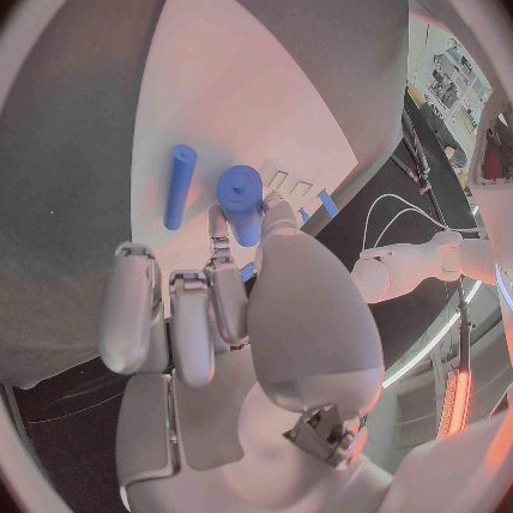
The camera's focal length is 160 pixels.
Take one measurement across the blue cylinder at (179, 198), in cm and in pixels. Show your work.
Actual span: about 4.7 cm
Edges: (175, 229), (186, 145)
Apparent span = sqrt((186 - 175)^2 + (229 - 145)^2) = 85 px
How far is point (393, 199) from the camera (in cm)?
54.2
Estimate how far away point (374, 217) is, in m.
0.609
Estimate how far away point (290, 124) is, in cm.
11.8
